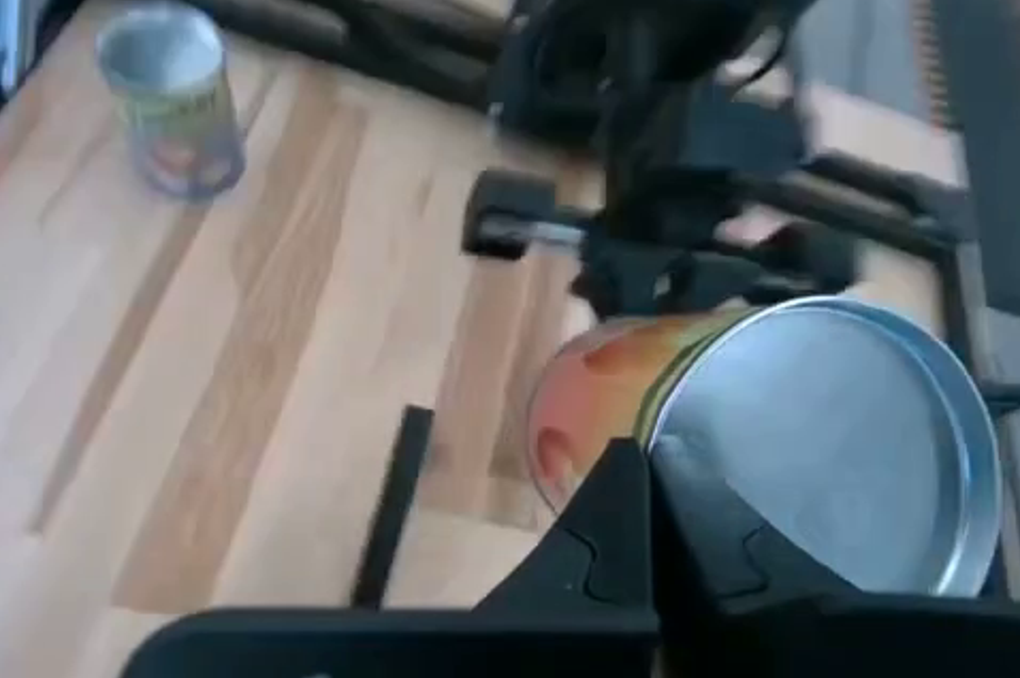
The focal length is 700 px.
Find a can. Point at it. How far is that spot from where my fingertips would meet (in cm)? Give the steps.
Where the fingertips would meet: at (633, 471), depth ≈ 10.9 cm
Can: at (158, 43), depth ≈ 39.5 cm
Ahead = object depth − fingertip depth = 39.5 − 10.9 = 28.6 cm
Right of the fingertips ≈ -24.4 cm
Down from the fingertips ≈ -19.6 cm
Distance = √(ahead² + right² + down²) = √(28.6² + (-24.4)² + (-19.6)²) = 42.4 cm
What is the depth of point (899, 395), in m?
0.13
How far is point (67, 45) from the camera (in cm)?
49.3
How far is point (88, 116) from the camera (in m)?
0.47
